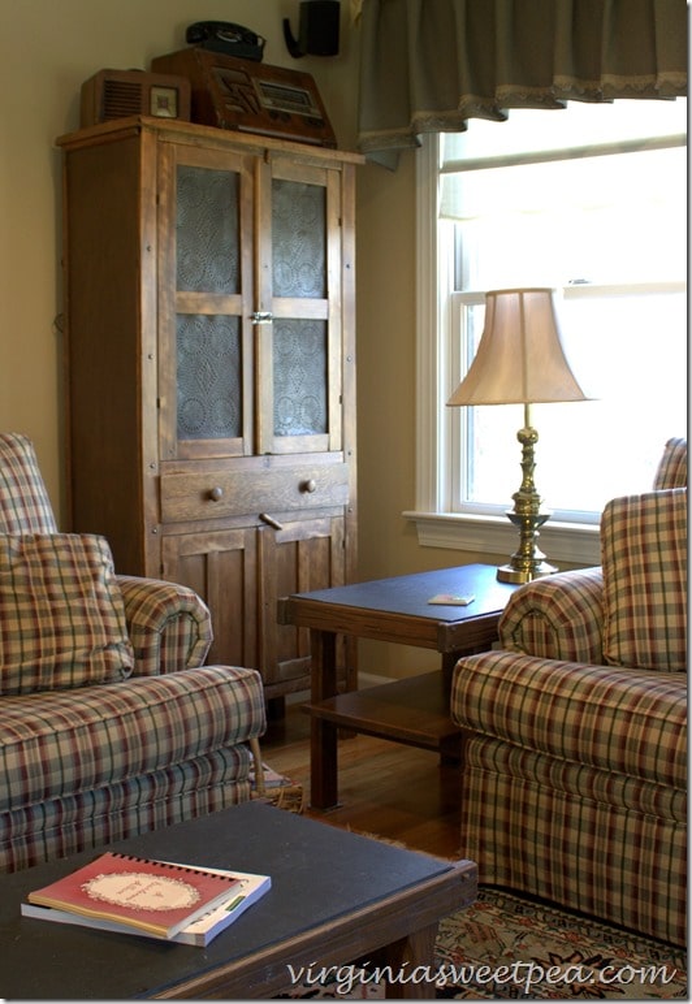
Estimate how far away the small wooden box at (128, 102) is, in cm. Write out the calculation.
Edges: (79, 100), (190, 91)
Actual size across the line of sight ~ 32.5 cm
Apparent size = sqrt((190 - 79)**2 + (100 - 91)**2) = 111 px
Focal length ~ 1270 px
Distance from the camera = focal length * actual size / apparent size = 1270 * 32.5 / 111 = 371.8 cm
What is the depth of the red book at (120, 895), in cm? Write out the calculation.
Edges: (27, 903), (238, 880)
Actual size across the line of sight ~ 29.1 cm
Apparent size = sqrt((238 - 27)**2 + (903 - 880)**2) = 212 px
Distance from the camera = focal length * actual size / apparent size = 1270 * 29.1 / 212 = 174.3 cm
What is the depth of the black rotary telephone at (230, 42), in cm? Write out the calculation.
Edges: (186, 28), (265, 48)
Actual size across the line of sight ~ 25.9 cm
Apparent size = sqrt((265 - 186)**2 + (48 - 28)**2) = 81 px
Distance from the camera = focal length * actual size / apparent size = 1270 * 25.9 / 81 = 406.1 cm
